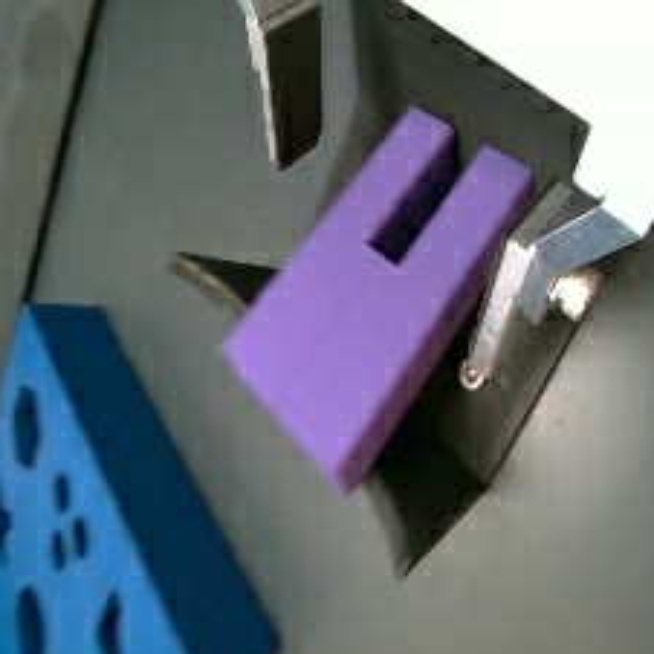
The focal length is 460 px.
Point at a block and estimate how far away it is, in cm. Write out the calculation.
Location: (340, 345)
Edges: (283, 427), (453, 158)
Apparent size = √((453 − 283)² + (427 − 158)²) = 318 px
Physical size ≈ 10.3 cm
Distance from the camera = focal length × physical size ÷ apparent size = 460 × 10.3 ÷ 318 = 14.9 cm
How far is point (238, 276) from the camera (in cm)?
18.7
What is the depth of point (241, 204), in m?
0.26
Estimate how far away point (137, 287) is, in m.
0.31
